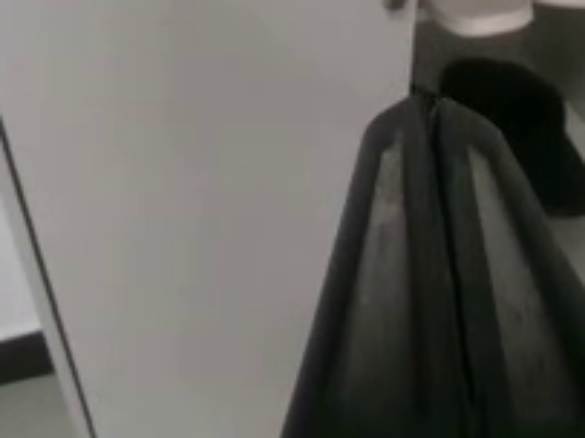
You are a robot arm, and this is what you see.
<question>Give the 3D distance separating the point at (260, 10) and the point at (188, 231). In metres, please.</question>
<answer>0.154 metres</answer>
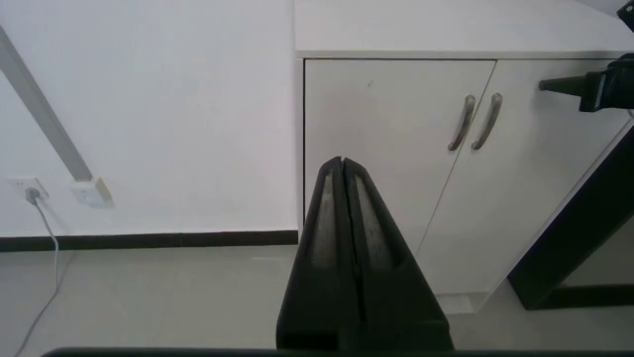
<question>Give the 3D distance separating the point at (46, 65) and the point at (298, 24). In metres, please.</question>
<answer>0.541 metres</answer>
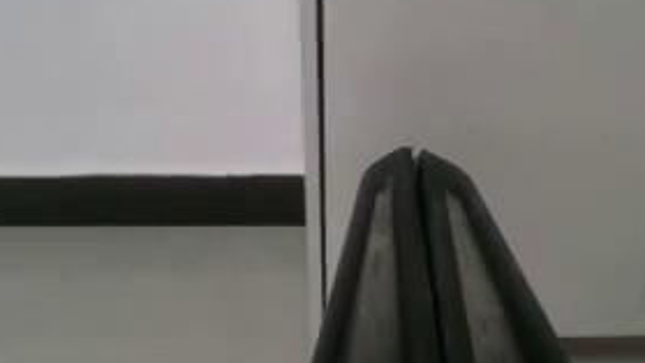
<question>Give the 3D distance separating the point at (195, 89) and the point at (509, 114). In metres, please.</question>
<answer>0.374 metres</answer>
